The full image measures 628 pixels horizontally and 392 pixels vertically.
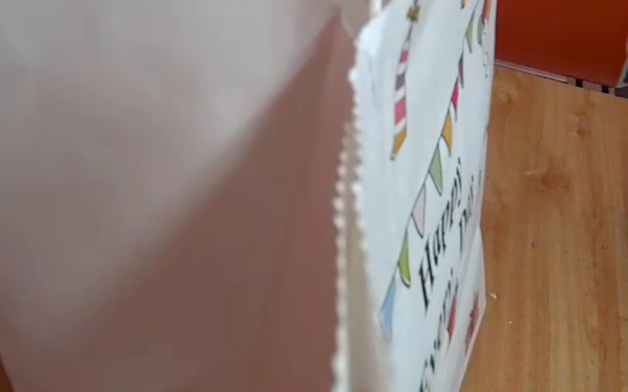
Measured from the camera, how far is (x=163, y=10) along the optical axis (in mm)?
87

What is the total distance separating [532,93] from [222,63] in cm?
52.2

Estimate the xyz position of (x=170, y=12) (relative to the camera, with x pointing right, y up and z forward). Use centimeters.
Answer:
(-2.3, 2.9, 8.6)

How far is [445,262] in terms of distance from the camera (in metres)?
0.178

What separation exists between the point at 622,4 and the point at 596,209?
0.274 meters

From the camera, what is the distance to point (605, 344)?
0.349 meters

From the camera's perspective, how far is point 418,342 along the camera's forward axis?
0.522 feet

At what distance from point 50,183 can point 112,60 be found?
0.033m

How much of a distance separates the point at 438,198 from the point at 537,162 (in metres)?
0.366

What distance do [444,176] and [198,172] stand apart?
78 millimetres

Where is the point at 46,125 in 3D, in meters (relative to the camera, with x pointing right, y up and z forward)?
(-0.051, 0.013, 0.104)

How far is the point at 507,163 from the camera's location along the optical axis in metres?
0.465

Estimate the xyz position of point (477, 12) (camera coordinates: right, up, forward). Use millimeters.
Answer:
(53, 56, 161)

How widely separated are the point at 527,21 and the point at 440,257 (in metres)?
0.544

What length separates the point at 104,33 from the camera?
0.091m

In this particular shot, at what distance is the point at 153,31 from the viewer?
89 millimetres

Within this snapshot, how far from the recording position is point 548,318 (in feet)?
1.183

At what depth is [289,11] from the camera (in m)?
0.081
